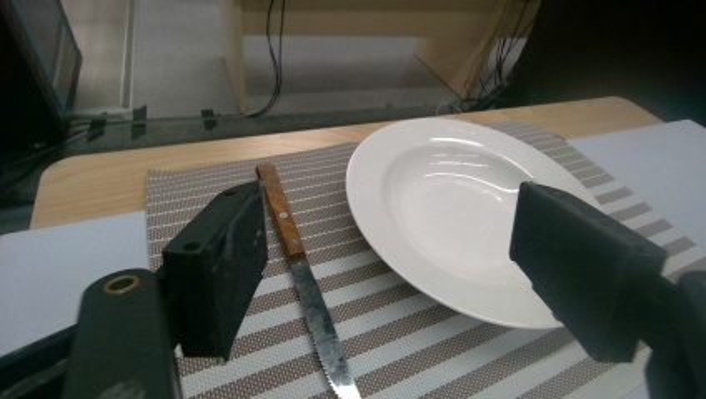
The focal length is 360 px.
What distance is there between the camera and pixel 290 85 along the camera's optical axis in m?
1.785

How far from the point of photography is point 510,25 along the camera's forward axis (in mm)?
1770

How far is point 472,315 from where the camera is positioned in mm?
210

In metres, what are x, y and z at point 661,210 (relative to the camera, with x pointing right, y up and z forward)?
(0.319, -0.011, 0.371)

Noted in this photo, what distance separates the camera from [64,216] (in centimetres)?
27.5

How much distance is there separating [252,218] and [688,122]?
2.274 feet

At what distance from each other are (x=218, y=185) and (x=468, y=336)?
0.223 m

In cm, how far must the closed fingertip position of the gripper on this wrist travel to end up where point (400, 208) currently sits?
18.6

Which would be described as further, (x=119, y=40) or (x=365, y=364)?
(x=119, y=40)

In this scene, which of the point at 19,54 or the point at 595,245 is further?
the point at 19,54

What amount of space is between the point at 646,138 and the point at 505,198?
1.003 ft

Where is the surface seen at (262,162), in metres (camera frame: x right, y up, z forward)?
(-0.087, 0.036, 0.344)

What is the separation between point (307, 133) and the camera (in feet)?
1.313

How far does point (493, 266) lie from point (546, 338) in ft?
0.189

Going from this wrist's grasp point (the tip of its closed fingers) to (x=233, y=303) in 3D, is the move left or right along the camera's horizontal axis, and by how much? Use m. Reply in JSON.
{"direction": "left", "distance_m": 0.035}

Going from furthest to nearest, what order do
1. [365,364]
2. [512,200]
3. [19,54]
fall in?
[19,54] → [512,200] → [365,364]

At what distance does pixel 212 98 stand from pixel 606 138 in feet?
4.917

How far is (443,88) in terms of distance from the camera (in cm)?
199.6

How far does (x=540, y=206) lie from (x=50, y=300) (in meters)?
0.260

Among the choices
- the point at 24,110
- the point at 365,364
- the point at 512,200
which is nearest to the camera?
the point at 365,364

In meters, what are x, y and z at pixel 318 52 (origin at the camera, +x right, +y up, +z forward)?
(-0.198, 0.850, 2.077)

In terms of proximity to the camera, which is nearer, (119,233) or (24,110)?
(119,233)

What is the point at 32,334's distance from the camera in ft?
0.644

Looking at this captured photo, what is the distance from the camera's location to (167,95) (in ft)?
5.020

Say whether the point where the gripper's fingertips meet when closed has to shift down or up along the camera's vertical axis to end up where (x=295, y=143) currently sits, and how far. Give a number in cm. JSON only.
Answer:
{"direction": "up", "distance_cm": 6.1}

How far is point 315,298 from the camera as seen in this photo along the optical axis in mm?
234

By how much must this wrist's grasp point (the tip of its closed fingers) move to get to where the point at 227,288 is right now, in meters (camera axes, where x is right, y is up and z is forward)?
(-0.036, -0.016, -0.037)
